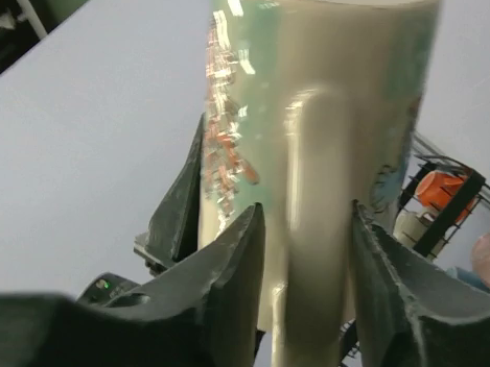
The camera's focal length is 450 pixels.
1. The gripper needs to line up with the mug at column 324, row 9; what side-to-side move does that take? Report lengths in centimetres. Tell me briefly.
Probably 0.5 centimetres right.
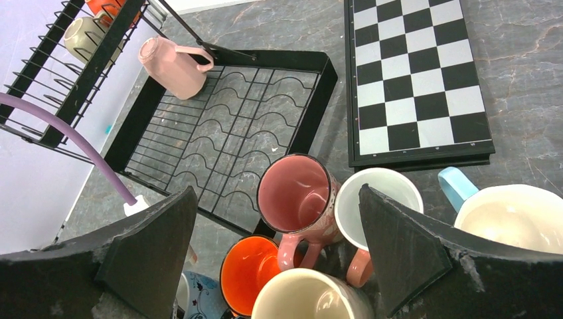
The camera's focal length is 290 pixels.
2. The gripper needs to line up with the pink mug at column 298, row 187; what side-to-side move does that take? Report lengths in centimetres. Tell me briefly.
Probably 2.6 centimetres right.
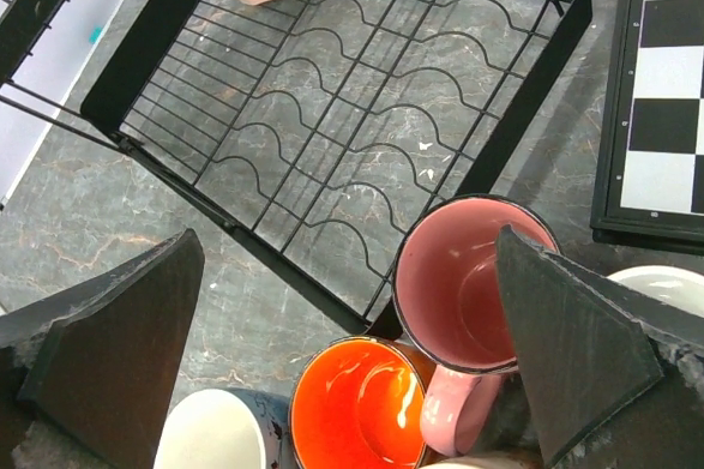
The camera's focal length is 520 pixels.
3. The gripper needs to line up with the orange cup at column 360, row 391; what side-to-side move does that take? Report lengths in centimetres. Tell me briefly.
Probably 0.7 centimetres right.
